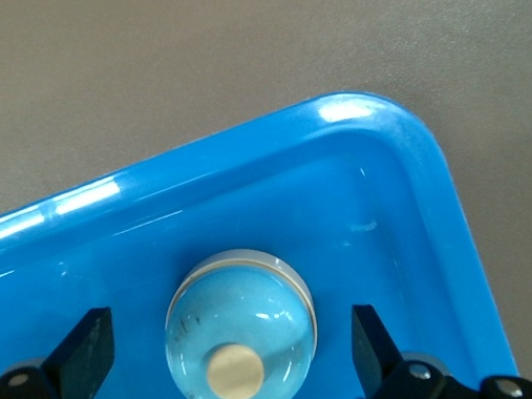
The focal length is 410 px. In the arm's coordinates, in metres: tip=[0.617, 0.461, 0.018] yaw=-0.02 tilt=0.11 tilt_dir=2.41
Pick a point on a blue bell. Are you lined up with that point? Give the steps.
Blue bell: at (240, 328)
Spot straight below the gripper: (231, 313)
Error right in the image ≈ 0.006 m
Error up in the image ≈ 0.002 m
Image right, in the arm's axes = (cos(yaw), sin(yaw)) = (cos(-0.02), sin(-0.02)) = (1.000, -0.020)
Image up, in the arm's axes = (-sin(yaw), cos(yaw)) = (0.020, 1.000)
Move = error right × image right + error up × image up = 0.006 × (1.000, -0.020) + 0.002 × (0.020, 1.000) = (0.006, 0.002) m
New position = tip + move = (0.617, 0.461) + (0.006, 0.002) = (0.623, 0.463) m
Distance to move = √(0.006² + 0.002²) = 0.006 m
Lined up (within 0.02 m)? 0.006 < 0.02, so yes
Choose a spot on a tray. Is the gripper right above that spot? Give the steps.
Tray: at (413, 165)
Spot straight below the gripper: (231, 313)
Error right in the image ≈ 0.069 m
Error up in the image ≈ 0.059 m
Image right, in the arm's axes = (cos(yaw), sin(yaw)) = (cos(-0.02), sin(-0.02)) = (1.000, -0.020)
Image up, in the arm's axes = (-sin(yaw), cos(yaw)) = (0.020, 1.000)
Move = error right × image right + error up × image up = 0.069 × (1.000, -0.020) + 0.059 × (0.020, 1.000) = (0.070, 0.058) m
New position = tip + move = (0.617, 0.461) + (0.070, 0.058) = (0.687, 0.519) m
Distance to move = √(0.070² + 0.058²) = 0.091 m
Lined up (within 0.02 m)? 0.091 ≥ 0.02, so no
